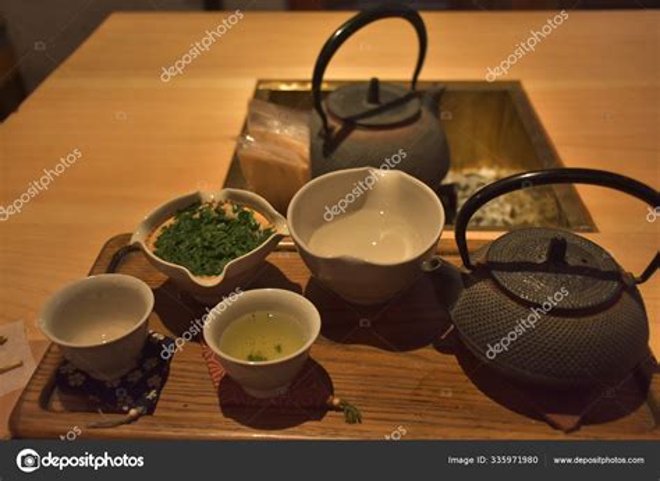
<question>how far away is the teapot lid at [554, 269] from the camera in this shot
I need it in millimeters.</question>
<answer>576 millimeters.</answer>
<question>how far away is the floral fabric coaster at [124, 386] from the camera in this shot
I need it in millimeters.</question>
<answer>602 millimeters.</answer>
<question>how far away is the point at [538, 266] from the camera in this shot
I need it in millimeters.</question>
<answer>580 millimeters.</answer>
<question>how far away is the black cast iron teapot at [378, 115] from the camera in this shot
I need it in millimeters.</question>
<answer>756 millimeters.</answer>
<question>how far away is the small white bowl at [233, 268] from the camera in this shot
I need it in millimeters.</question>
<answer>633 millimeters.</answer>
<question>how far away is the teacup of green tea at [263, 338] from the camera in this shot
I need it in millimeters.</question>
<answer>601 millimeters.</answer>
